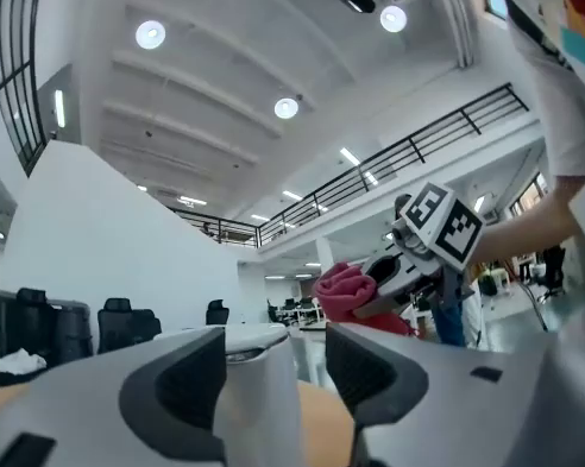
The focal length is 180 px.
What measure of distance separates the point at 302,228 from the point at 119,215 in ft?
13.222

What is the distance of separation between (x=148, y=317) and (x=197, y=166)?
19.069 feet

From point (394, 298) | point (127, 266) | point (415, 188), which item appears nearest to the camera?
point (394, 298)

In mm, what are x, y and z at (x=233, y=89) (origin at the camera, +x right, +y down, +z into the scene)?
(-1544, -4017, 4053)

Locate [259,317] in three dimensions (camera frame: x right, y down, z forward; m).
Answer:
(-1.194, 3.183, 6.271)

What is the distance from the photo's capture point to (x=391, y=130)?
392.3 cm

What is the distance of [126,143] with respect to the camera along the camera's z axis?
4.162 metres

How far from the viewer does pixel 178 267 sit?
8.687 ft

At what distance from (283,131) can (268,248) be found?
4.113m

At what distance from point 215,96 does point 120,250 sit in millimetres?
4446

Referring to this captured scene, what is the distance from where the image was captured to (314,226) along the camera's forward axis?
15.051 feet

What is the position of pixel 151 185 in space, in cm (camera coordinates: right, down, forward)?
(-566.0, -198.8, 592.3)

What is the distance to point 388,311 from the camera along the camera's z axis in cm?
21.9

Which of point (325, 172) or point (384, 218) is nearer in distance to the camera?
point (384, 218)

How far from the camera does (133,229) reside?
223.5 cm

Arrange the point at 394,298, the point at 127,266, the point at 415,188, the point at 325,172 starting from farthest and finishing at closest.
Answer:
the point at 325,172, the point at 415,188, the point at 127,266, the point at 394,298

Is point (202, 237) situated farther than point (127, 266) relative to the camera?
Yes

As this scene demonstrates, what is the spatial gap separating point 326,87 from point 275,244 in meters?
4.973

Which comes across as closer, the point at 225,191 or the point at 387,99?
the point at 387,99

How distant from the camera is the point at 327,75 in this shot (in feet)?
13.305

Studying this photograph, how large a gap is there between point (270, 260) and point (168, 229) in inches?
150.00

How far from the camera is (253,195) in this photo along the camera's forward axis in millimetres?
7210

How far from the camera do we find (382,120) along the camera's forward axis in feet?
13.596
